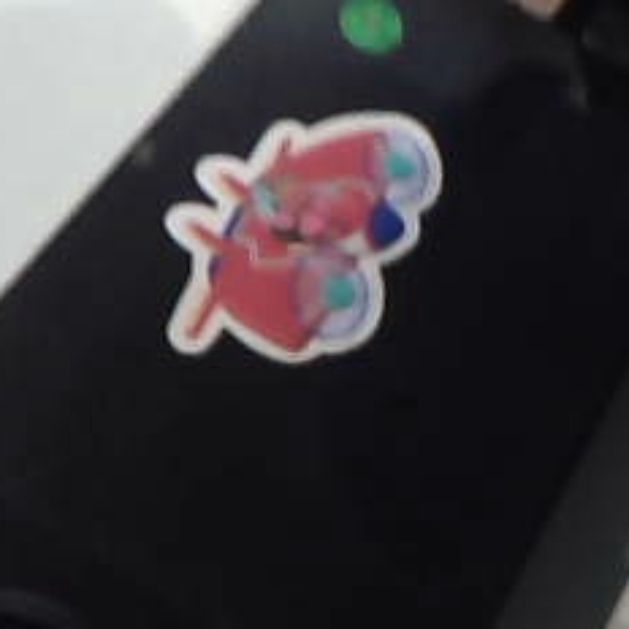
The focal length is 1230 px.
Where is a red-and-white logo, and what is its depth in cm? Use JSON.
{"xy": [299, 237], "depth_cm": 17.9}
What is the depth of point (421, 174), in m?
0.187
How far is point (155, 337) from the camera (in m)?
0.169
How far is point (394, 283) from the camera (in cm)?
17.9
